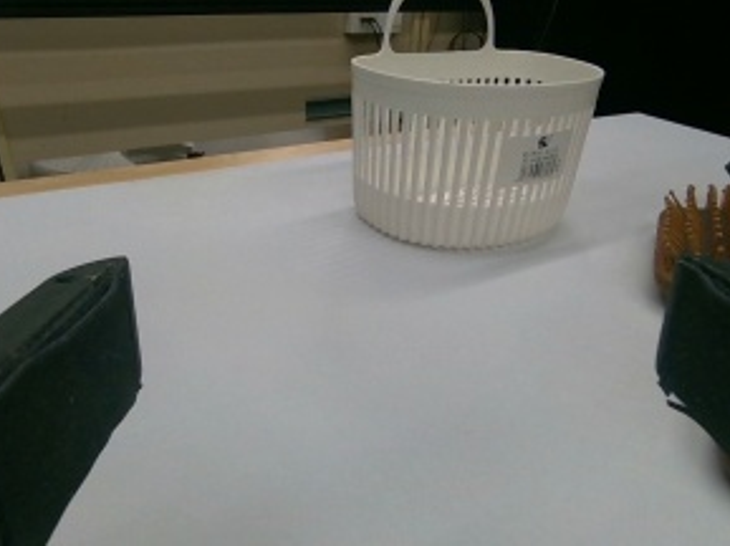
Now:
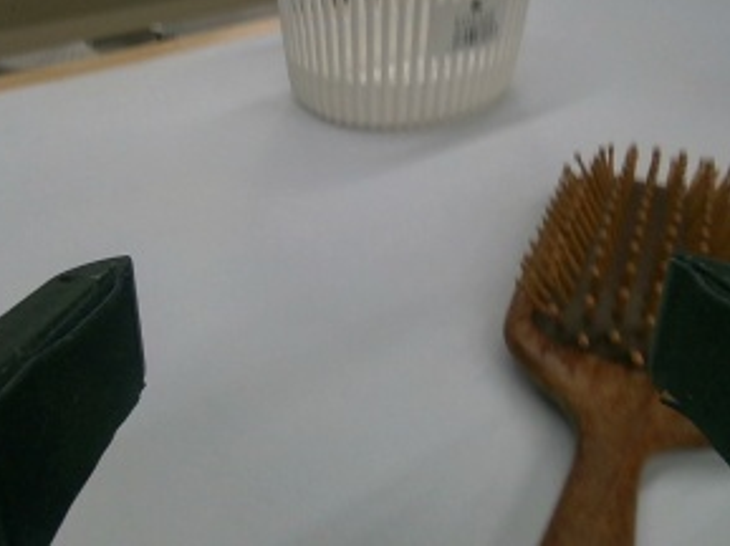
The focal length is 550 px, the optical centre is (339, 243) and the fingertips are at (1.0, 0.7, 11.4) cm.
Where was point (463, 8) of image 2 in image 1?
[531, 144]
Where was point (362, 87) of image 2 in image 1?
[430, 207]
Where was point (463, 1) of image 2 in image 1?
[532, 137]
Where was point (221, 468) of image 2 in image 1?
out of view
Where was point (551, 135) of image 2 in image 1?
[611, 265]
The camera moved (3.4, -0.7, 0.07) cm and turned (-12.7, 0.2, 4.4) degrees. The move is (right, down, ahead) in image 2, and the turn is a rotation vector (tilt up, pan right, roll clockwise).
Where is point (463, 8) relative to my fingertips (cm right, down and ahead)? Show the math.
In image 1: (531, 144)
Lens distortion: small
With the camera's turn undone = (531, 144) rotated by (12.7, -0.2, -4.4) degrees = (529, -5)
Shift in x = 529 - 463 = 66 px
Pixels from centre = 529 - 339 = 190 px
Depth = (focal length * move right - pixels from centre * move ahead) / shift = (550 * 3.4 - 190 * 0.07) / 66 = (1870 - 13.3) / 66 = 1856.7 / 66 = 28.1 cm
Right of the camera = (x - centre x) * depth / focal length = (463 - 339) * 28.1 / 550 = 6.3 cm
Down from the camera = (y - centre y) * depth / focal length = (8 - 243) * 28.1 / 550 = -12.0 cm
From the fingertips = (right, down, depth) - fingertips = (6.3, -12.0, 28.1) - (1.0, 0.7, 11.4) = (5.3, -12.7, 16.7) cm
Would closing now pinch that exact spot? no
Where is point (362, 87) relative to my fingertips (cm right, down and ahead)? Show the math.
In image 1: (430, 207)
Lens distortion: small
With the camera's turn undone = (430, 207) rotated by (12.7, -0.2, -4.4) degrees = (424, 74)
Shift in x = 424 - 362 = 62 px
Pixels from centre = 424 - 339 = 85 px
Depth = (focal length * move right - pixels from centre * move ahead) / shift = (550 * 3.4 - 85 * 0.07) / 62 = (1870 - 5.95) / 62 = 1864.05 / 62 = 30.1 cm
Right of the camera = (x - centre x) * depth / focal length = (362 - 339) * 30.1 / 550 = 1.3 cm
Down from the camera = (y - centre y) * depth / focal length = (87 - 243) * 30.1 / 550 = -8.5 cm
From the fingertips = (right, down, depth) - fingertips = (1.3, -8.5, 30.1) - (1.0, 0.7, 11.4) = (0.3, -9.2, 18.7) cm
Would closing now pinch that exact spot? no
